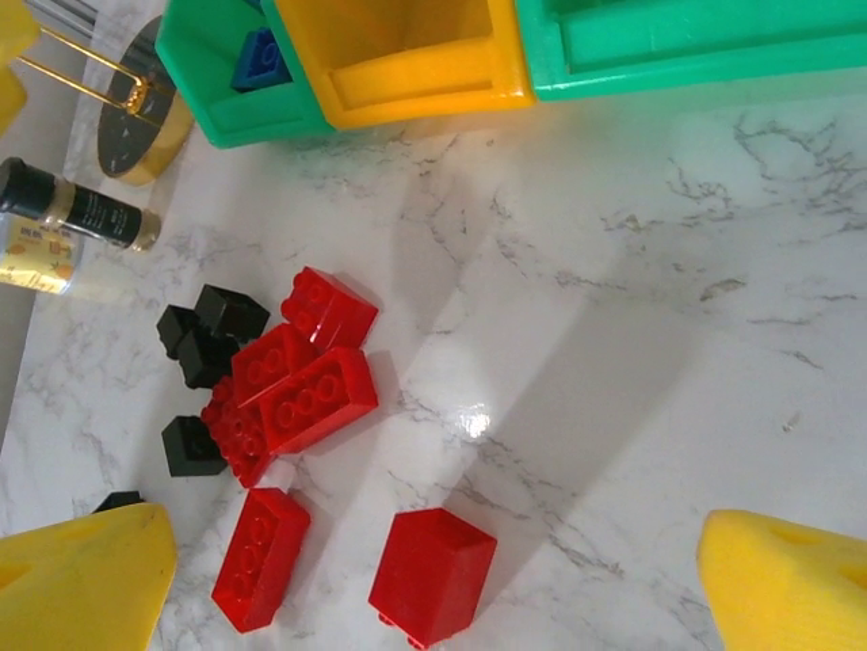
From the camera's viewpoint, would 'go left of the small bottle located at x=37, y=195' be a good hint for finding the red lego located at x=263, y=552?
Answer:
no
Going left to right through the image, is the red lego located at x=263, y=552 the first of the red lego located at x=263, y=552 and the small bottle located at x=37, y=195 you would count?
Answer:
no
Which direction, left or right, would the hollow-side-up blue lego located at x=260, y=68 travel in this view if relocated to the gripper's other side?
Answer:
right
